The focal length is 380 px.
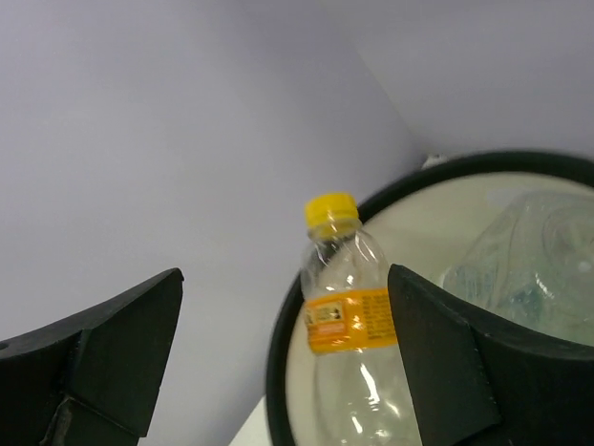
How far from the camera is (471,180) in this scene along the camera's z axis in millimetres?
213

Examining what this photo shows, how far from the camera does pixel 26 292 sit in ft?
1.330

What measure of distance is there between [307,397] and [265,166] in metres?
0.359

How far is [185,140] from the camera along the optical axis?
0.459 m

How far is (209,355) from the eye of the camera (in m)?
0.525

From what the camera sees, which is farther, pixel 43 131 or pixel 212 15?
pixel 212 15

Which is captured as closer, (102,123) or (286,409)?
(286,409)

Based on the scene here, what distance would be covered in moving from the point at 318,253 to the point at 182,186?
292 mm

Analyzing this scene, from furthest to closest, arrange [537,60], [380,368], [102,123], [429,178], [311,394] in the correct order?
1. [102,123]
2. [537,60]
3. [429,178]
4. [311,394]
5. [380,368]

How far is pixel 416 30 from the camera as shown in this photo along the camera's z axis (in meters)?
0.436

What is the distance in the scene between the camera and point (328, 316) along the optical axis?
0.195m

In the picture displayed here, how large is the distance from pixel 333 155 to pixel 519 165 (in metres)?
0.388

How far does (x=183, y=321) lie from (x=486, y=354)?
477 mm

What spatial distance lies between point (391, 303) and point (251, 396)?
49.5 centimetres

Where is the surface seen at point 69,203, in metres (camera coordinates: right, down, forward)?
(-0.250, -0.021, 0.411)

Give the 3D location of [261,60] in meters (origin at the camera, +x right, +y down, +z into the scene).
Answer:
(-0.046, -0.209, 0.487)

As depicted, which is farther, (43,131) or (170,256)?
(170,256)

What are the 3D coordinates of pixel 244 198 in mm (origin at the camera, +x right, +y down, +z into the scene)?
(-70, -33, 510)

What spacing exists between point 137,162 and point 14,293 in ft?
0.628

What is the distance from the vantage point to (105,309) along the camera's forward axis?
10.1 cm

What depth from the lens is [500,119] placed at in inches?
18.39

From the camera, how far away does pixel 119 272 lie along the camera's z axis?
448mm

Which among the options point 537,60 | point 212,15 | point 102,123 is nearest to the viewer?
point 537,60
